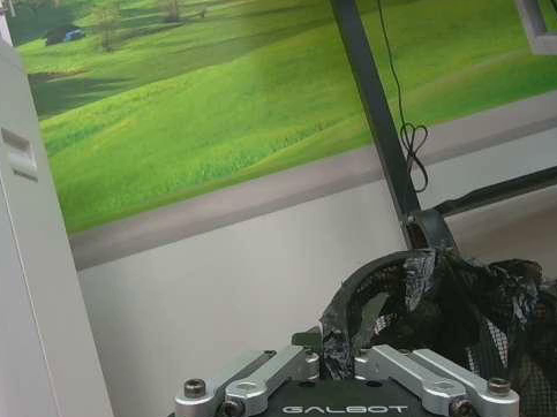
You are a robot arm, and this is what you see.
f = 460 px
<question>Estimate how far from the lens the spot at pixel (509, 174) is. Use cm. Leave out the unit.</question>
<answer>101.8</answer>
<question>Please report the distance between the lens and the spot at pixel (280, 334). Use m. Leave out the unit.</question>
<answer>1.004</answer>
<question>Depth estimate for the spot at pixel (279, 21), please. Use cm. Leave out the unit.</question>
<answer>110.0</answer>
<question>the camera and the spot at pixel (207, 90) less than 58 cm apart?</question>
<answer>Nope.</answer>
